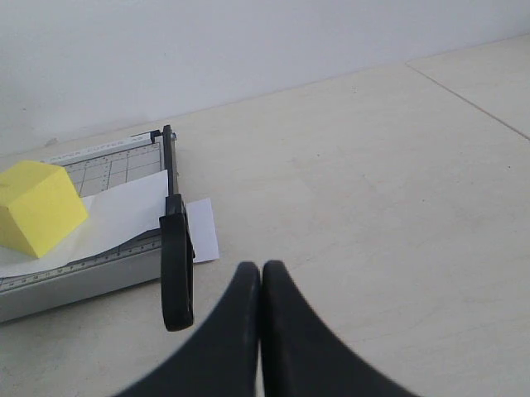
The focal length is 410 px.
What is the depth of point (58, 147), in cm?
65.2
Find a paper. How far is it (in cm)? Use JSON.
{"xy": [124, 211], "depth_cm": 41.6}
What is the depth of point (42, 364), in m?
0.329
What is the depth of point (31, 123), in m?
0.640
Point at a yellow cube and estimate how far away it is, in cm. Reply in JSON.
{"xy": [43, 208], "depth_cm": 37.3}
